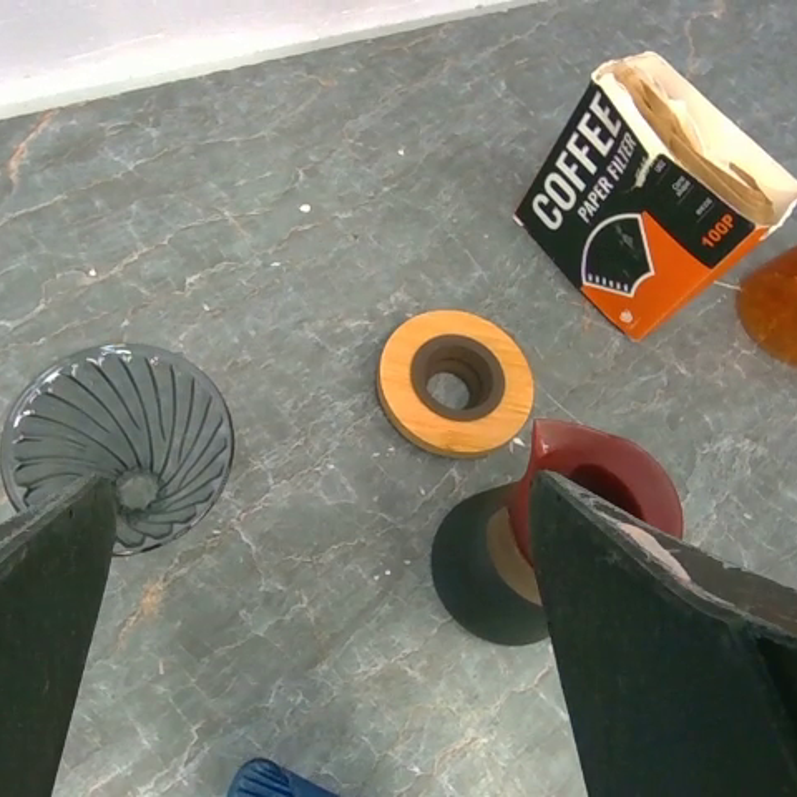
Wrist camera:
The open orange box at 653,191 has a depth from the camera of 43.1 cm.
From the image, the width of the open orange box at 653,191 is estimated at 13.6 cm.
